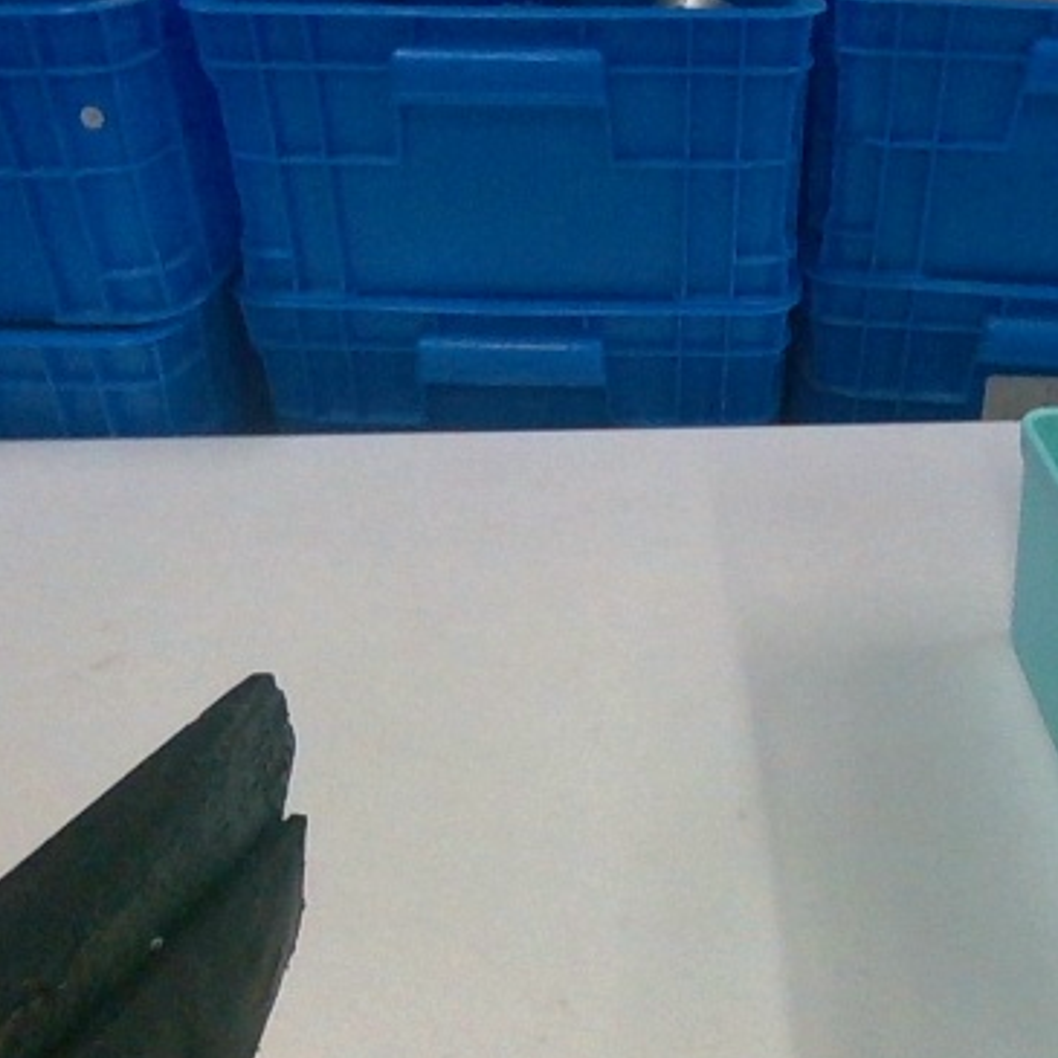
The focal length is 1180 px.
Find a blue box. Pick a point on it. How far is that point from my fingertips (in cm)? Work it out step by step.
Where the fingertips would meet: pixel (776, 687), depth: about 10.0 cm
Blue box: pixel (436, 143), depth: about 59.8 cm
Ahead = object depth - fingertip depth = 59.8 - 10.0 = 49.8 cm
Right of the fingertips: about -13.0 cm
Down from the fingertips: about -16.5 cm
Distance = sqrt(ahead^2 + right^2 + down^2) = sqrt(49.8^2 + (-13.0)^2 + (-16.5)^2) = 54.0 cm
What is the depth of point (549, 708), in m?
0.449
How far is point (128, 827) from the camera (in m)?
0.079
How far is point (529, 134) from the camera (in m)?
0.594
